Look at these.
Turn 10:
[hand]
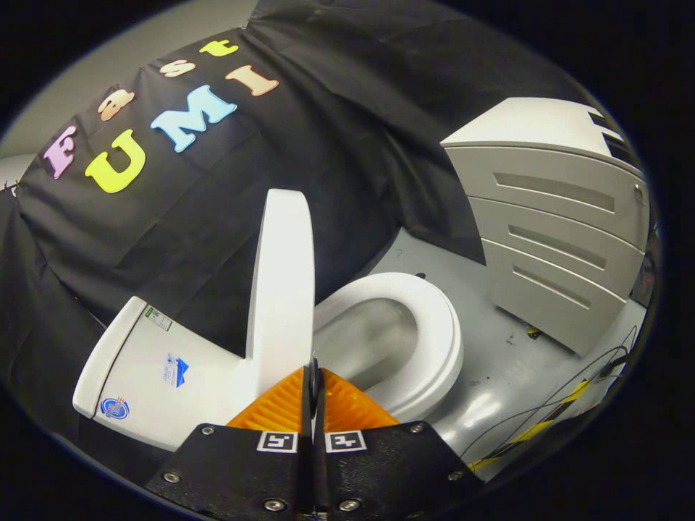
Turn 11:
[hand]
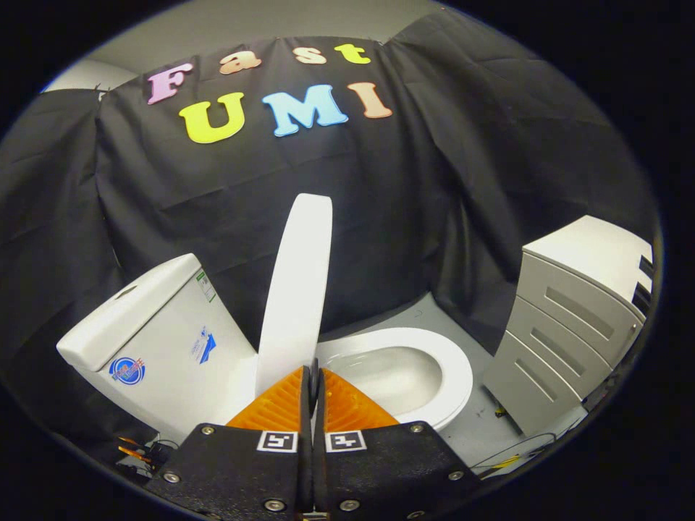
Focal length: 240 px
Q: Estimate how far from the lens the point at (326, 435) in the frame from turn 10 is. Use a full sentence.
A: The depth of the point at (326, 435) in the frame from turn 10 is 2.5 inches.
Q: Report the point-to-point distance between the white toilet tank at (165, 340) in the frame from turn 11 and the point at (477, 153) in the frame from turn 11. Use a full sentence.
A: The distance from the white toilet tank at (165, 340) in the frame from turn 11 to the point at (477, 153) in the frame from turn 11 is 46.0 inches.
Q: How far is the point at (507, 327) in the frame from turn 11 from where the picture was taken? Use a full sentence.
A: Relative to the camera, the point at (507, 327) in the frame from turn 11 sits at a depth of 17.8 inches.
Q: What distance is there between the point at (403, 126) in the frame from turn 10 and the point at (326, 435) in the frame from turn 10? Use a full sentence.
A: A straight line from the point at (403, 126) in the frame from turn 10 to the point at (326, 435) in the frame from turn 10 would be 38.3 inches long.
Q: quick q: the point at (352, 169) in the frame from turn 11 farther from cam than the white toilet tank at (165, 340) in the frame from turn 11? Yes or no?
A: Yes
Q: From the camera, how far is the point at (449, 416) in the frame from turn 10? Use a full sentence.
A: The point at (449, 416) in the frame from turn 10 lies at roughly 15.9 inches from the camera.
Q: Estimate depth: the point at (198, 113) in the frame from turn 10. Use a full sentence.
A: Measured from the camera, the point at (198, 113) in the frame from turn 10 is 26.3 inches away.
